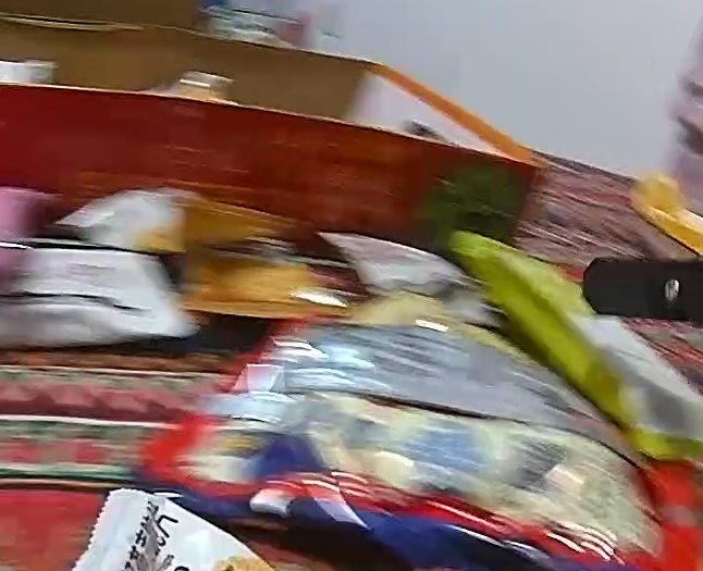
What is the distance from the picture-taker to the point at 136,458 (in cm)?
22.3

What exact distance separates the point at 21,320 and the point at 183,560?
0.138m

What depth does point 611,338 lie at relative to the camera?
0.300 m

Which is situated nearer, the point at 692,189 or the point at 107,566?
the point at 107,566

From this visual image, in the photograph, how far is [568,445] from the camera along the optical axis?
205 millimetres

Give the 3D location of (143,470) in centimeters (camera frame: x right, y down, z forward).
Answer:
(-5.8, 5.1, 21.8)

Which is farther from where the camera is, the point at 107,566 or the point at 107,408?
the point at 107,408

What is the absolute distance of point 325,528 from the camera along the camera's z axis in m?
0.220

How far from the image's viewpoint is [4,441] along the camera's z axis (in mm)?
213

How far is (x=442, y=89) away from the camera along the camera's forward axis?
1.535 m

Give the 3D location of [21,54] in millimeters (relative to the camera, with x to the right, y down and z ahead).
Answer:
(-210, -162, 497)

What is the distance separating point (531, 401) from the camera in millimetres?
221

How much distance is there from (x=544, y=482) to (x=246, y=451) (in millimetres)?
81

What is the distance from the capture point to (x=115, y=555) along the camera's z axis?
0.470 feet

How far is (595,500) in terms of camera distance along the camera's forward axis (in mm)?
190

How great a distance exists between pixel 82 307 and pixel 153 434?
57 millimetres

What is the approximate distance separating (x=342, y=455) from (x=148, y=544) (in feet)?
0.234

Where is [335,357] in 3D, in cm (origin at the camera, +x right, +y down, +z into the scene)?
(-0.5, 2.1, 23.9)

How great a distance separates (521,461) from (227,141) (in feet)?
0.679

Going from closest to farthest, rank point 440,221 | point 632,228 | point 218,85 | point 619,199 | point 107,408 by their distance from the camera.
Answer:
point 107,408
point 440,221
point 218,85
point 632,228
point 619,199

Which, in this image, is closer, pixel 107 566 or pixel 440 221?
pixel 107 566

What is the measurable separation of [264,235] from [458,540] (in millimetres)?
181

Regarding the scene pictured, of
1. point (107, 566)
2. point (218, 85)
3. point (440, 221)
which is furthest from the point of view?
point (218, 85)
